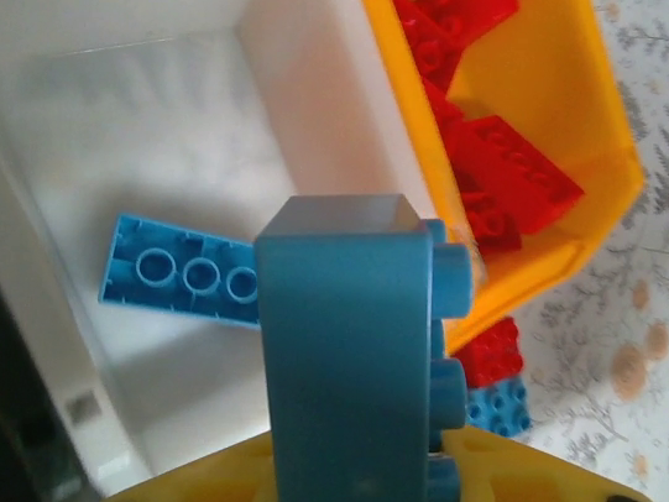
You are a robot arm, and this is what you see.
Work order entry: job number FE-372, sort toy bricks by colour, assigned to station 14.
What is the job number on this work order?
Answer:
The job number is FE-372.
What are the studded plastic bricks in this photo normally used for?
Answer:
They are normally used as toys for building things by snapping them together.
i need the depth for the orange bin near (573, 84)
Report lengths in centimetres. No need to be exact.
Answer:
22 centimeters
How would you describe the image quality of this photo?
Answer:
Soft and slightly blurry.
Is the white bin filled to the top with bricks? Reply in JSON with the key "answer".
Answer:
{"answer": "no"}
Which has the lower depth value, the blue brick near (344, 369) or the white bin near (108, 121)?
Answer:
the blue brick
